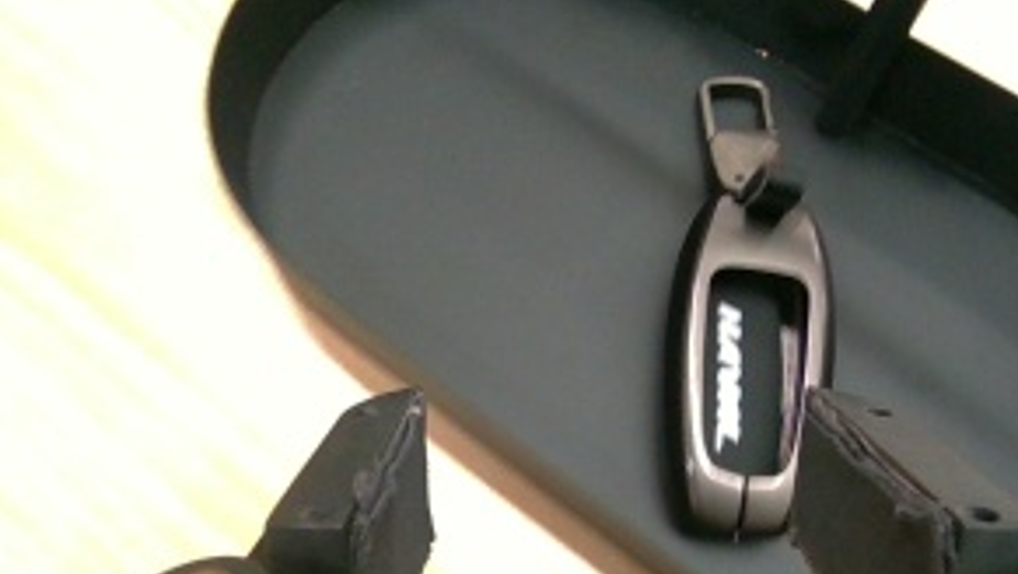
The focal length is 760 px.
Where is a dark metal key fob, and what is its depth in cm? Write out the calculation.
Pixel: (753, 302)
Endpoints: (673, 309), (830, 309)
Apparent span = 830 - 673 = 157 px
True span ≈ 3.9 cm
Distance from the camera = focal length * true span / apparent span = 760 * 3.9 / 157 = 18.9 cm
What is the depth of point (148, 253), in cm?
21.1
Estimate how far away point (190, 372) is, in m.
0.199
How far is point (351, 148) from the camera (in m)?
0.224
